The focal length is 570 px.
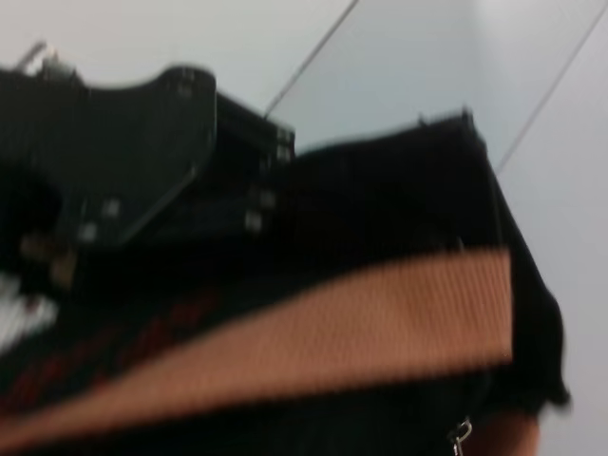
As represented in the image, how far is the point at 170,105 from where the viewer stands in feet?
0.564

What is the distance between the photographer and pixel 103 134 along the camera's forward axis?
15.8 cm

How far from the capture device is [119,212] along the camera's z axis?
0.141 m

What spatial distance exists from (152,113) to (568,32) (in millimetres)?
744

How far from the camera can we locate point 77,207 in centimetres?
14.0

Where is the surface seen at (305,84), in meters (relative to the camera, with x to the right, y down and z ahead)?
(-0.008, -0.235, 0.932)

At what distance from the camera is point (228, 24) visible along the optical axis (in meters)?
0.832

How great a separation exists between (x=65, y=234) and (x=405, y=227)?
8.6 centimetres

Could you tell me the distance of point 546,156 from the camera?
0.682 metres

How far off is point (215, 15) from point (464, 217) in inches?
29.32

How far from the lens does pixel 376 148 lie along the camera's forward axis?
150mm

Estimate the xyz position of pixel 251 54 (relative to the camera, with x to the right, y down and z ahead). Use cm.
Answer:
(-8.9, -26.4, 87.3)

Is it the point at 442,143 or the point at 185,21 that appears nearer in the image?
the point at 442,143

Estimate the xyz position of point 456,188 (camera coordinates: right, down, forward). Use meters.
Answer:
(0.038, -0.011, 0.152)

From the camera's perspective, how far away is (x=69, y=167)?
0.147 metres

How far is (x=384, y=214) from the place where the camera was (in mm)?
156

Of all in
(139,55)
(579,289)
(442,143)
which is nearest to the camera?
(442,143)

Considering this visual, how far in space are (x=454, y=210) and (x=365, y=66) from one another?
78.2 cm

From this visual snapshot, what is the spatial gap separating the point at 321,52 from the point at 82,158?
0.857 metres

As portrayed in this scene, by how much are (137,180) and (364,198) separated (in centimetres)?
5.9

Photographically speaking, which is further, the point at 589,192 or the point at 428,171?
the point at 589,192

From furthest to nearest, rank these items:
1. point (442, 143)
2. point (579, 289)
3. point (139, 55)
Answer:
point (139, 55), point (579, 289), point (442, 143)

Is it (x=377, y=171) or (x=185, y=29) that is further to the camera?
(x=185, y=29)
